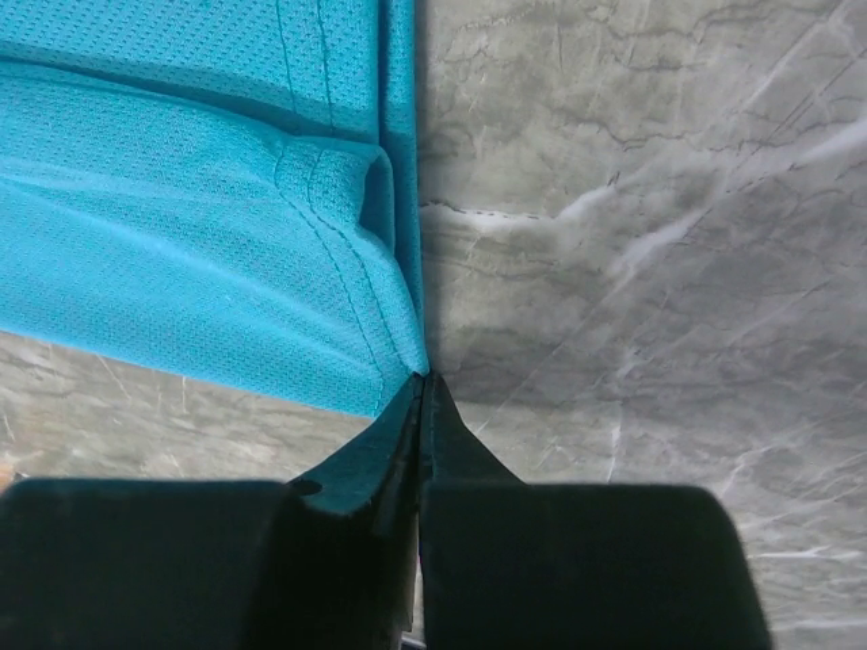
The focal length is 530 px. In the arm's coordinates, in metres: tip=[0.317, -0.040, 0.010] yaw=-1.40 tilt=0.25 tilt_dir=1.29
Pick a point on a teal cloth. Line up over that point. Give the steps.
Teal cloth: pixel (209, 203)
Spot straight below the gripper: (426, 383)
Error right in the image ≈ -0.046 m
Error up in the image ≈ 0.056 m
Image right, in the arm's axes = (cos(yaw), sin(yaw)) = (cos(-1.40), sin(-1.40)) = (0.170, -0.985)
Image up, in the arm's axes = (-sin(yaw), cos(yaw)) = (0.985, 0.170)
Move = error right * image right + error up * image up = -0.046 * (0.170, -0.985) + 0.056 * (0.985, 0.170) = (0.047, 0.055) m
Target = tip + move = (0.317, -0.040) + (0.047, 0.055) = (0.364, 0.015) m
Distance to move = sqrt(0.047^2 + 0.055^2) = 0.072 m
Lined up already (within 0.02 m)? 0.072 >= 0.02, so no
